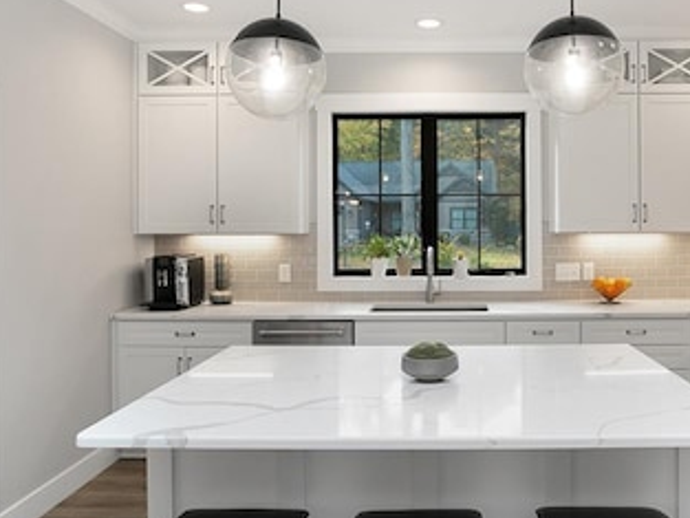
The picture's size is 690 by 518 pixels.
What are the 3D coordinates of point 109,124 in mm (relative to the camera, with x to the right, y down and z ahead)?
(-1372, -806, 4576)

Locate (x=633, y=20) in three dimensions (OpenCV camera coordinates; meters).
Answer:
(1.79, -1.48, 4.31)

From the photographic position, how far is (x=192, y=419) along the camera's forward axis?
2.09 m

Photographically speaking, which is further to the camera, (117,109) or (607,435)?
(117,109)

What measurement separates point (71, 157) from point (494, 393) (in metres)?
2.83

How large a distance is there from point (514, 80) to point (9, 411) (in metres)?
3.38

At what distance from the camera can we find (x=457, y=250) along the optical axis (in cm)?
496

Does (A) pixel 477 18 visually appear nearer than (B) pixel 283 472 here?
No

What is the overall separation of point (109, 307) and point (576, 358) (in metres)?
2.91

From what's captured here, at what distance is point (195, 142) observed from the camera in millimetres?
4880

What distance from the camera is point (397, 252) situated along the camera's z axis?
4928 mm

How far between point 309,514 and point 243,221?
112 inches

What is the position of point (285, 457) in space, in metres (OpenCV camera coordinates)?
(-0.17, 0.60, 2.34)

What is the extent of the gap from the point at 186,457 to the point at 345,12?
9.19 ft

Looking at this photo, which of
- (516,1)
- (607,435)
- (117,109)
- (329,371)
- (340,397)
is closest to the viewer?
(607,435)

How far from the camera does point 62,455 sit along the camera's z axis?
13.6 feet

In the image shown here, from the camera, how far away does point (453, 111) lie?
4.82 m

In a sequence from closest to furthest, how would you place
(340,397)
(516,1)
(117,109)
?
(340,397) → (516,1) → (117,109)

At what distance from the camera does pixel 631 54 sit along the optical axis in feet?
14.7

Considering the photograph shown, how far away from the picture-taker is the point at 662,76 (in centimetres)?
446

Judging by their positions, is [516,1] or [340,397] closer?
[340,397]

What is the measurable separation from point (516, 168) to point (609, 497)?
9.90ft

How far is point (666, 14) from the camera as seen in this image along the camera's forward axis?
4113mm
